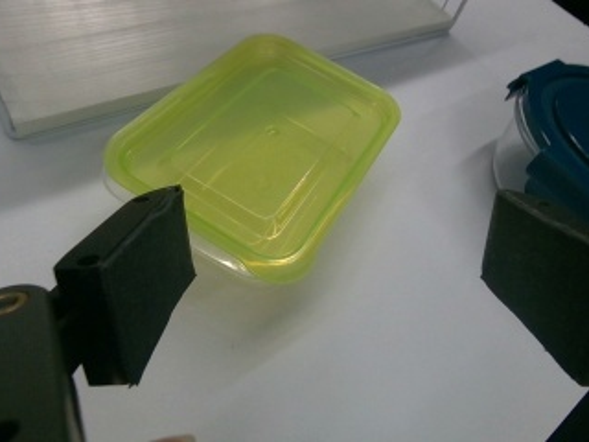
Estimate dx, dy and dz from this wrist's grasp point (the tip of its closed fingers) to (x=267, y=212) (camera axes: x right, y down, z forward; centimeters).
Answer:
(-2.7, -1.0, 7.4)

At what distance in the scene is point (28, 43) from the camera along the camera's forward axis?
0.865 ft

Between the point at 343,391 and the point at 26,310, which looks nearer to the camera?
the point at 26,310

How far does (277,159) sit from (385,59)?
21.1cm

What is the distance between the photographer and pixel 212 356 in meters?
0.190

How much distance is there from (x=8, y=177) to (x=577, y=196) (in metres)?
0.311

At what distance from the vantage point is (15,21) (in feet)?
0.894

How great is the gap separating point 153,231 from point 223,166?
0.376 feet

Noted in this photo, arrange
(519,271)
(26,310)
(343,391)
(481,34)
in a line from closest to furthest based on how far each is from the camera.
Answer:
(26,310) < (519,271) < (343,391) < (481,34)

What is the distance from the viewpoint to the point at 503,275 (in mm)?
97

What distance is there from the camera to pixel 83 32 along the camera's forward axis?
0.279 meters

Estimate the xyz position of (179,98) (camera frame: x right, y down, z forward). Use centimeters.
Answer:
(-6.0, -6.4, 21.1)

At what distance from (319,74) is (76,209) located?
0.529ft

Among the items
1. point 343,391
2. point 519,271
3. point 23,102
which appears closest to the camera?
point 519,271

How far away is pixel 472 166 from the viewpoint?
0.990 ft

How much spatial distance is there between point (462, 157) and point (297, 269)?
202mm

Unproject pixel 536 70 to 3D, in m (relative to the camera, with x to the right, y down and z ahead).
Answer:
(0.166, -0.103, 0.264)

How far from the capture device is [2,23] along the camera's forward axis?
0.885 feet

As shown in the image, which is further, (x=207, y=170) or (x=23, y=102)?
(x=23, y=102)

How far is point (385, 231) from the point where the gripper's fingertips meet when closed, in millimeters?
147

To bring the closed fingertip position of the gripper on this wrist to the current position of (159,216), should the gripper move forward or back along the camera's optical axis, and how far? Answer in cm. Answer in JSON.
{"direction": "back", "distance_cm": 2.1}

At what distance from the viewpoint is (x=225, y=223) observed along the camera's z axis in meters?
0.178

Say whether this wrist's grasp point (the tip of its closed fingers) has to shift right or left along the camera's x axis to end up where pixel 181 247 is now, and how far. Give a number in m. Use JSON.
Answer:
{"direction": "left", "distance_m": 0.044}

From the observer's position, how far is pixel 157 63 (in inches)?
10.84

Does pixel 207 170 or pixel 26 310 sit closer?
pixel 26 310

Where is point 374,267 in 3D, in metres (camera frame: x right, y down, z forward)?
(0.048, 0.028, 0.235)
